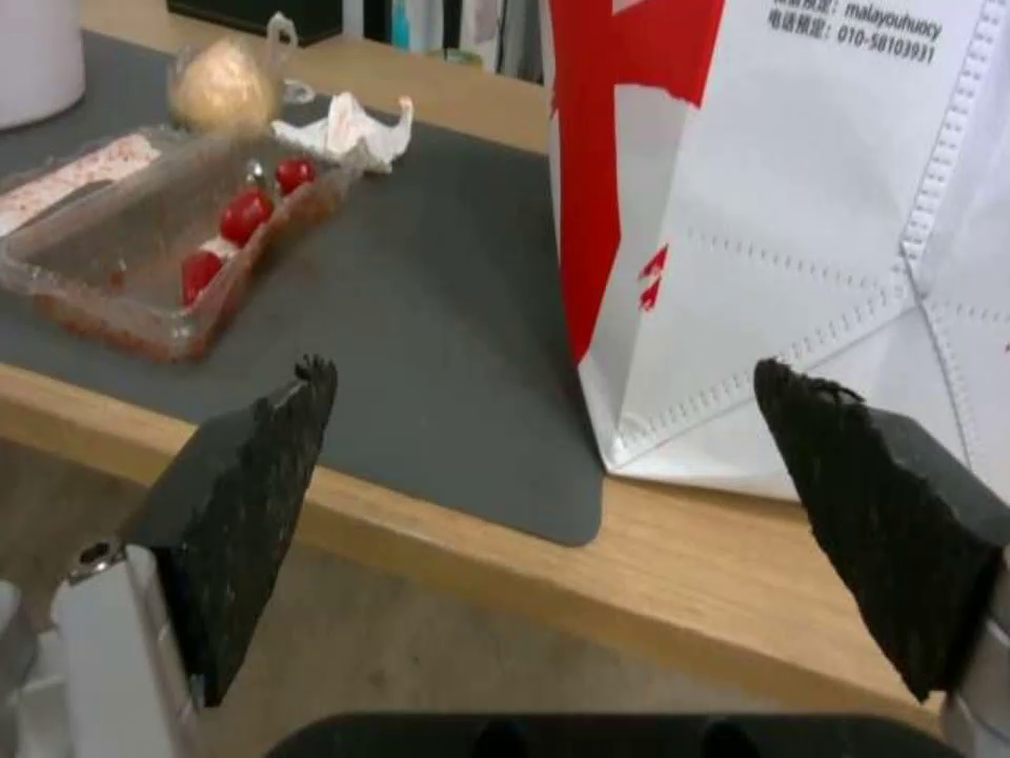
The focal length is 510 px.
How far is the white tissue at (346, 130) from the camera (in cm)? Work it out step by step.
Real size ≈ 11.7 cm
Edge pixels: (272, 124), (411, 136)
Apparent size = √((411 − 272)² + (136 − 124)²) = 140 px
Depth = focal length × real size / apparent size = 510 × 11.7 / 140 = 42.6 cm
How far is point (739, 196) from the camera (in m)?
0.199
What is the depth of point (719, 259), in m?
0.209
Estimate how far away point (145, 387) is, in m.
0.244
